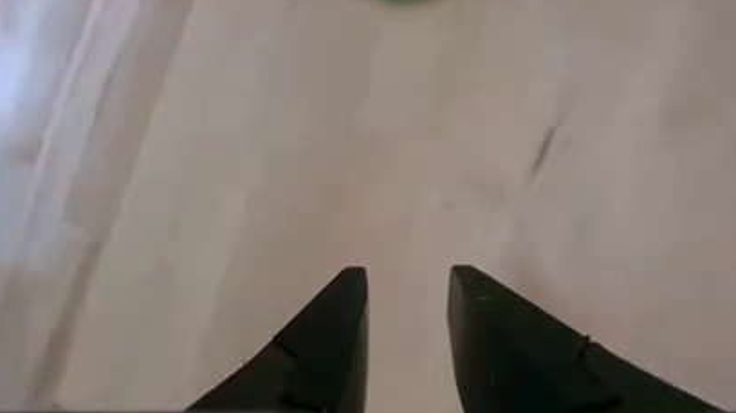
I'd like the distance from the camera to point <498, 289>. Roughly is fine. 93 mm
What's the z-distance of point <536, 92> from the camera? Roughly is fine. 272 mm
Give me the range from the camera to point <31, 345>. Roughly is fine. 372 mm
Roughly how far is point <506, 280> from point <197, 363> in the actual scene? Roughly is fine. 174 mm
